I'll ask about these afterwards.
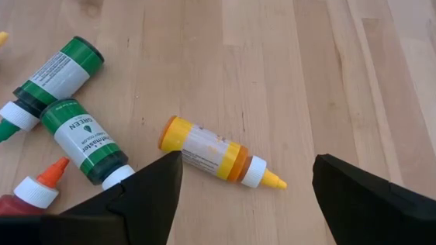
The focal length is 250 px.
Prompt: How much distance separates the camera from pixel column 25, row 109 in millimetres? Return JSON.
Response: {"answer_mm": 219}

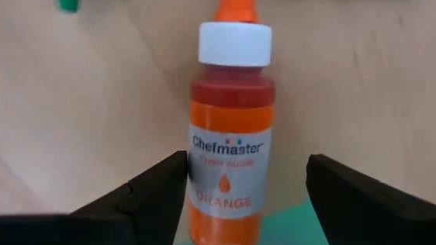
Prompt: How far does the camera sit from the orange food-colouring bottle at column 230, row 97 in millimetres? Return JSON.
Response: {"answer_mm": 85}

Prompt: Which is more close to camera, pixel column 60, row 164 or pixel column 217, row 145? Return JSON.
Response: {"answer": "pixel column 217, row 145"}

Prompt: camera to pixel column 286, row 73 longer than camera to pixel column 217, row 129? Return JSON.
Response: {"answer": true}

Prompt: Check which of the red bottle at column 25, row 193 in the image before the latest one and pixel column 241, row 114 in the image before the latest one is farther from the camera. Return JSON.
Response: {"answer": "pixel column 241, row 114 in the image before the latest one"}

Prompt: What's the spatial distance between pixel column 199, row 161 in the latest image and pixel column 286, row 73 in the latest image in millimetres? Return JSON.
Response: {"answer_mm": 58}

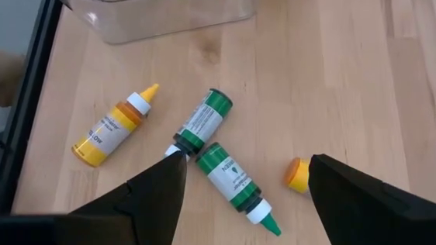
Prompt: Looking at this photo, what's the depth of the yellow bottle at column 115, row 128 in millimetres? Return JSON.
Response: {"answer_mm": 287}

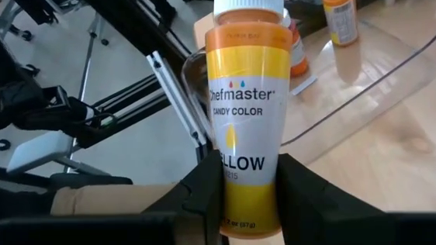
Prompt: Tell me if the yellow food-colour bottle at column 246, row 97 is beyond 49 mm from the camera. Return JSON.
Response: {"answer": true}

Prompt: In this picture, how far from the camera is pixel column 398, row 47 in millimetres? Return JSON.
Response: {"answer_mm": 296}

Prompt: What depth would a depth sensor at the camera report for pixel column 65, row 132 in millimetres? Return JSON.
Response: {"answer_mm": 480}

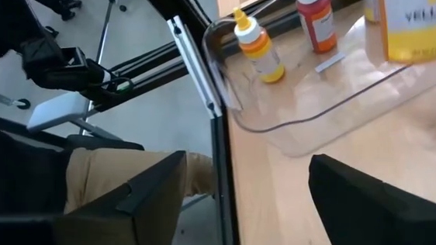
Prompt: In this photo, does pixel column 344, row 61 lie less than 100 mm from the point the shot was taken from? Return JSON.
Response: {"answer": false}

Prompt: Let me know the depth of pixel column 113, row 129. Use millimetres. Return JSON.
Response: {"answer_mm": 1891}

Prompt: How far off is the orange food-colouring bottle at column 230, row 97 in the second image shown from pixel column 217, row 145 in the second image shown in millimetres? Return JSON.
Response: {"answer_mm": 18}

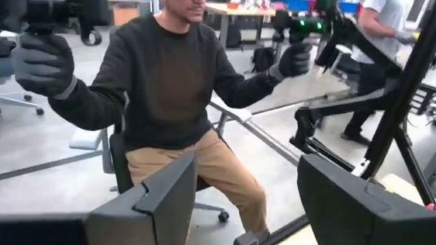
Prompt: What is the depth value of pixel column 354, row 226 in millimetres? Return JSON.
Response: {"answer_mm": 66}

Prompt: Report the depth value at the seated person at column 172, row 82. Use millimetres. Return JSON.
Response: {"answer_mm": 879}

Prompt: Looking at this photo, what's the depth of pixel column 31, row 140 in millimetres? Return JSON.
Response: {"answer_mm": 2098}

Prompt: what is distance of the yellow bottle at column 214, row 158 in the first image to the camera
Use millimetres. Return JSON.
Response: {"answer_mm": 216}

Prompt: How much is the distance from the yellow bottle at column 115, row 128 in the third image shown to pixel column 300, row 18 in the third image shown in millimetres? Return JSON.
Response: {"answer_mm": 291}

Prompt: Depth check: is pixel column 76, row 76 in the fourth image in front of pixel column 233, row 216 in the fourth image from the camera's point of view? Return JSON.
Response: {"answer": false}

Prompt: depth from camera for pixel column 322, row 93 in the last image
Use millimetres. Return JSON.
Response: {"answer_mm": 3673}

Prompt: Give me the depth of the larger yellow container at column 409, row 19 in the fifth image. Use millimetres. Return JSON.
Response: {"answer_mm": 137}

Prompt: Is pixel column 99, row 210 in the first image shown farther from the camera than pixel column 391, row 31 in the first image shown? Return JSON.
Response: {"answer": false}

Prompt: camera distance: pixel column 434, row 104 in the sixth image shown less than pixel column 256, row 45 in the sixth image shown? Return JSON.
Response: {"answer": true}

